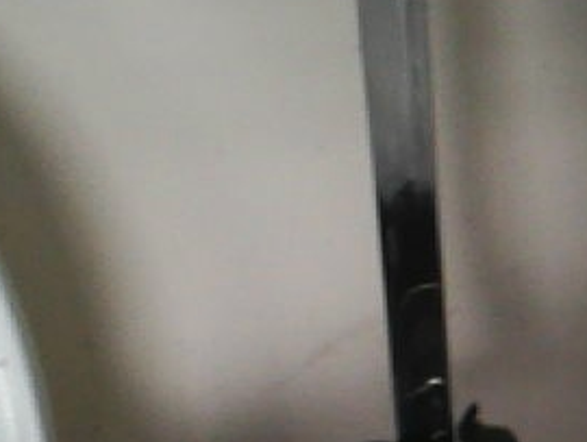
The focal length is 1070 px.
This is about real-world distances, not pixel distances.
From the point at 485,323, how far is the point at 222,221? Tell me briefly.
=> It's about 3.9cm.
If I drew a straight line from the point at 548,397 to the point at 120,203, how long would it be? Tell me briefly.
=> Straight line: 6.4cm.
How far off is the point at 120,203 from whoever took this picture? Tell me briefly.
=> 15.2cm or so.
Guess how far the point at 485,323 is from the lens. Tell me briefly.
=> Estimated at 14.2cm.
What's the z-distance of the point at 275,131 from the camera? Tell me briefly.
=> Around 14.9cm.
